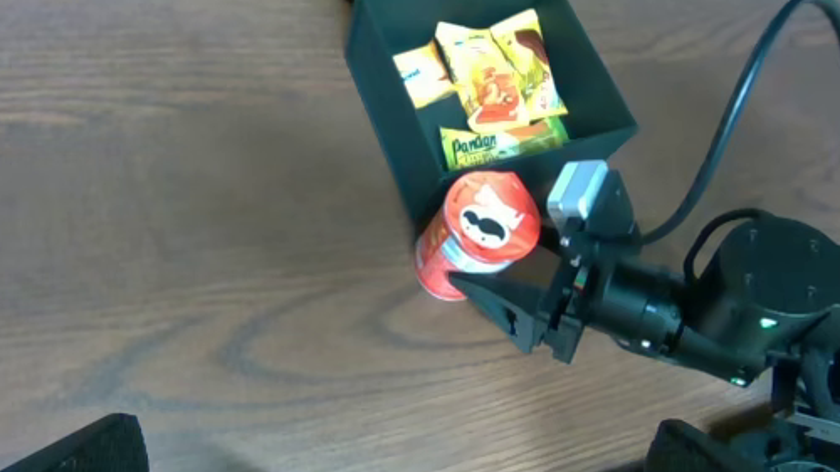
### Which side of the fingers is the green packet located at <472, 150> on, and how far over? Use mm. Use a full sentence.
The lateral shift required before the jaws line up with the green packet located at <472, 150> is 72 millimeters to the right.

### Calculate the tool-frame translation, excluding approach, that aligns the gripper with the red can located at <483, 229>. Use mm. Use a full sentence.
The alignment correction needed for the red can located at <483, 229> in gripper coordinates is 62 millimeters to the right and 79 millimeters down.

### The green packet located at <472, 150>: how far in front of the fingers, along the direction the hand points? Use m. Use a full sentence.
Depth-wise, along the approach, the green packet located at <472, 150> lies in front of the fingers by 0.410 meters.

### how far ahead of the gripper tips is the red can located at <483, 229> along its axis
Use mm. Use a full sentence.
The remaining forward travel before the fingers are even with the red can located at <483, 229> is 273 millimeters.

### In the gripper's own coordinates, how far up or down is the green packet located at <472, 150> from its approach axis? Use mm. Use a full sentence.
The gripper's vertical error to the green packet located at <472, 150>, expressed in its own frame, is 62 millimeters down.

